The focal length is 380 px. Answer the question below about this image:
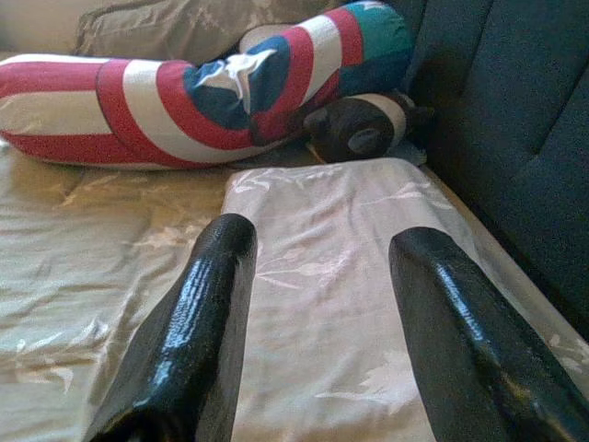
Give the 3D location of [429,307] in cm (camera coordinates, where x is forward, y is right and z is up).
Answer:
(8.0, 2.8, -1.8)

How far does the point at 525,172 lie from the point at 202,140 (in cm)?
57.2

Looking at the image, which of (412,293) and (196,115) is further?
(196,115)

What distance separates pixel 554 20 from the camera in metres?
0.569

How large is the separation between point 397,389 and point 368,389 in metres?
0.025

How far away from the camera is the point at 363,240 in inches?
19.68

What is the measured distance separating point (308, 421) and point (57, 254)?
48.6 cm

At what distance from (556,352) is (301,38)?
678mm

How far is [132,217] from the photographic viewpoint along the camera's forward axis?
26.31 inches

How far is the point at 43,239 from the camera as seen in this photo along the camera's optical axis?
1.972 feet

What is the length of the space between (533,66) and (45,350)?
815 mm

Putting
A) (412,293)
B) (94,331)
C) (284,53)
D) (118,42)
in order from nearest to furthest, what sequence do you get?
(412,293)
(94,331)
(284,53)
(118,42)

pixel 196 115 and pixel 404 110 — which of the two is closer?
pixel 196 115

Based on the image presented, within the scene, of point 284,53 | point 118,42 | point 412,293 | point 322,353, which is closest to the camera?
point 412,293

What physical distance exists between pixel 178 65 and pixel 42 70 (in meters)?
0.237

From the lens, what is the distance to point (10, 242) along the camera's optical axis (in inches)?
23.11

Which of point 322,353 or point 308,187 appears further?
point 308,187

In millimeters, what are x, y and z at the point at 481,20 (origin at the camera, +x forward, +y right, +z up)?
(707, 345, 383)

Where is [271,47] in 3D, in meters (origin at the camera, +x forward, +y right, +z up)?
(0.728, -0.057, 0.341)

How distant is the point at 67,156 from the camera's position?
0.706 meters

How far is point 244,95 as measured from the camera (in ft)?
2.307

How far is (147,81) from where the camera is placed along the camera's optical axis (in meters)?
0.669

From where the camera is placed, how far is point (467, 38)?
0.748 m
